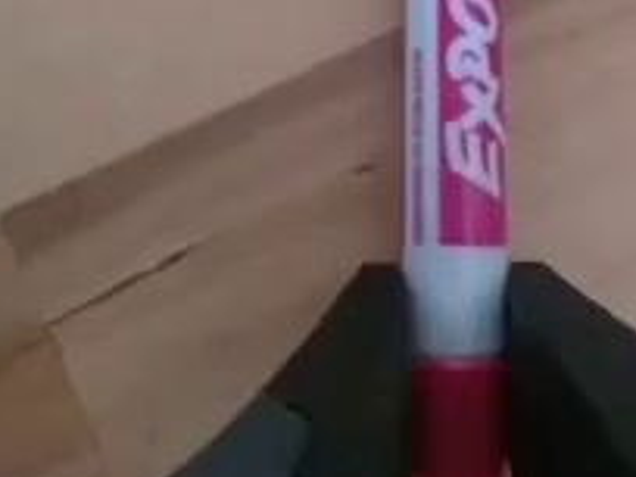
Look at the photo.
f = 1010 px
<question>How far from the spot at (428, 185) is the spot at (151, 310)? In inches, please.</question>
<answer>1.3</answer>
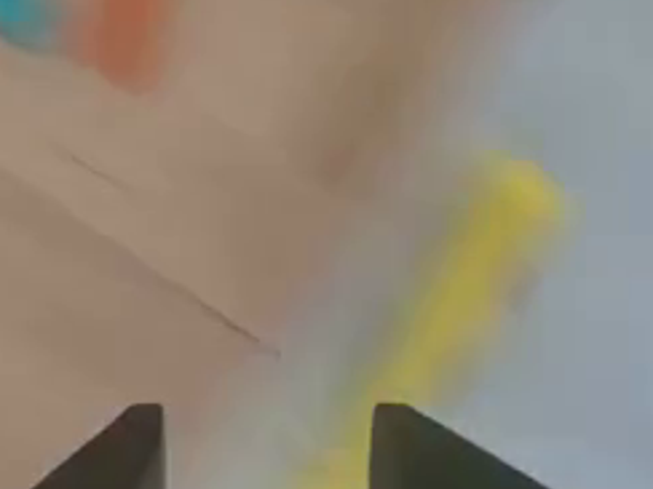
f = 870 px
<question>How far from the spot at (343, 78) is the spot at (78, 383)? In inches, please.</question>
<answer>4.8</answer>
